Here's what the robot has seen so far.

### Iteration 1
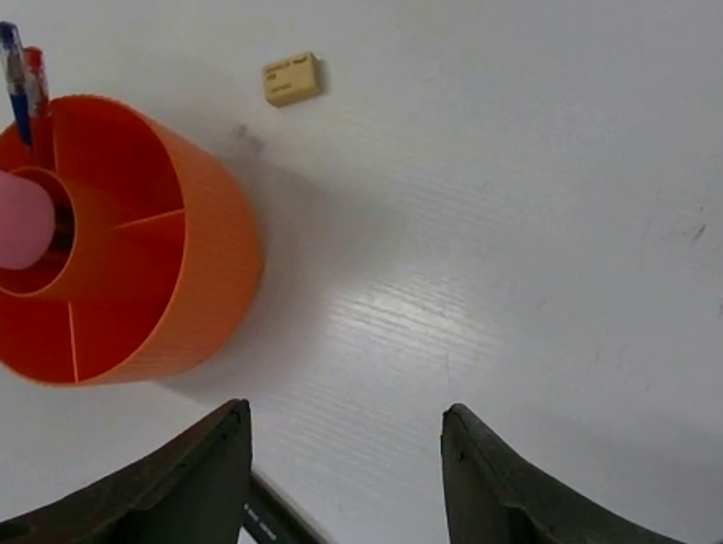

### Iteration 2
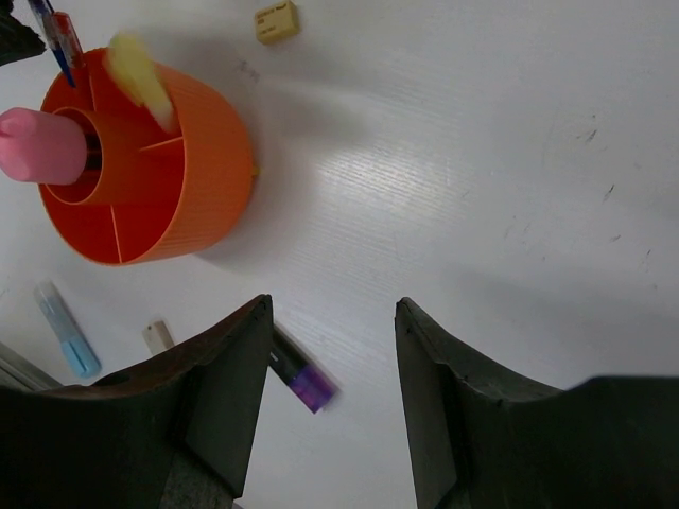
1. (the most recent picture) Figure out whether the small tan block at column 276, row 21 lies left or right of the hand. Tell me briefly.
Left, judging by the image.
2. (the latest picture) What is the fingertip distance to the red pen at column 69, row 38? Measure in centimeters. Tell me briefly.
Approximately 25.4 centimetres.
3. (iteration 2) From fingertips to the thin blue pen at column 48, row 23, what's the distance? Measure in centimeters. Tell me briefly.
Estimated at 26.0 centimetres.
